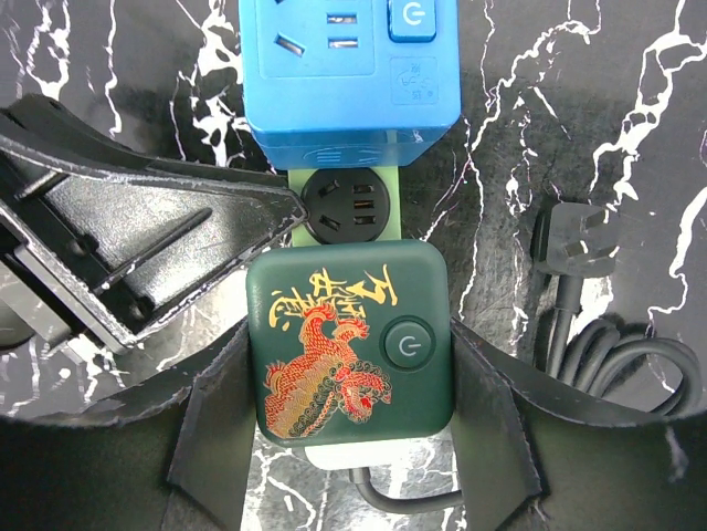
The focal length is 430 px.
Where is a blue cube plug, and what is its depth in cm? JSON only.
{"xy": [351, 80], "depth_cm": 11.0}
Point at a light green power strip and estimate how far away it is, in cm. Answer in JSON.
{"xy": [389, 174], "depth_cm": 17.4}
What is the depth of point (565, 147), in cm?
22.2
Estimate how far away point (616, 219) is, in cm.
21.6
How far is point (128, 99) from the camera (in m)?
0.240
